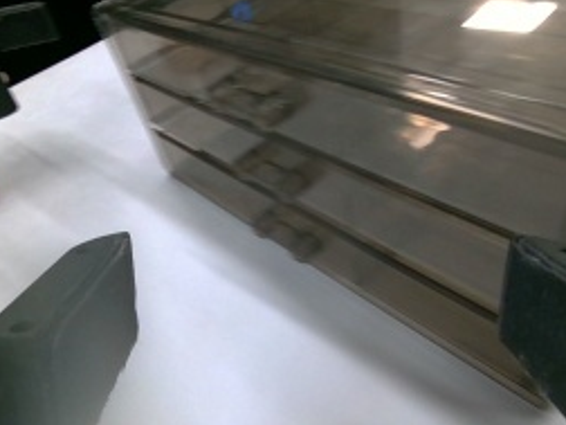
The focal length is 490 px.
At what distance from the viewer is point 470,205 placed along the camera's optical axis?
122 mm

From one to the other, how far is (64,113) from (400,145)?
352 mm

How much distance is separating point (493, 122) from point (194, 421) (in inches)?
5.77

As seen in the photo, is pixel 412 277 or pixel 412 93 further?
pixel 412 277

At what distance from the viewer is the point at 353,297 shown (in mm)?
207

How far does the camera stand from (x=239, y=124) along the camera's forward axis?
0.647ft

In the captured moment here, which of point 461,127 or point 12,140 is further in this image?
point 12,140

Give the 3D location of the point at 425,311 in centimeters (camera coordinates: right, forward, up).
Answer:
(5.2, 17.6, -3.6)

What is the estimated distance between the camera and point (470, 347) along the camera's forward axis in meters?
0.17

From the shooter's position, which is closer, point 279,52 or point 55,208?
point 279,52

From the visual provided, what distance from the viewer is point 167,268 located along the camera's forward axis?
244 millimetres

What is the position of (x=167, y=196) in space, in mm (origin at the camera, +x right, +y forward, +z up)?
(-68, 288, 9)

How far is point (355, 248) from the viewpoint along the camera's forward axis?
0.616ft

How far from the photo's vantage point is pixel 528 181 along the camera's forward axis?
0.11m

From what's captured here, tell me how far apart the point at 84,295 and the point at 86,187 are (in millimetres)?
259

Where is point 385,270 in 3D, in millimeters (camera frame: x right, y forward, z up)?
(38, 181, -22)

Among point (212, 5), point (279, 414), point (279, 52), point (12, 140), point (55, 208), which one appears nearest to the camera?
point (279, 52)

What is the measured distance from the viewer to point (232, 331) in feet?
0.68

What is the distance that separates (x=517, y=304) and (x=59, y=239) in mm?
259

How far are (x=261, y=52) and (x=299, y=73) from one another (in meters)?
0.02

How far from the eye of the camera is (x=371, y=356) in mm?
186

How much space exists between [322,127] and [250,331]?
9.6cm

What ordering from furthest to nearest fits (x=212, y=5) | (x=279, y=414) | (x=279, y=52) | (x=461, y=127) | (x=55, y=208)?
(x=55, y=208)
(x=212, y=5)
(x=279, y=414)
(x=279, y=52)
(x=461, y=127)
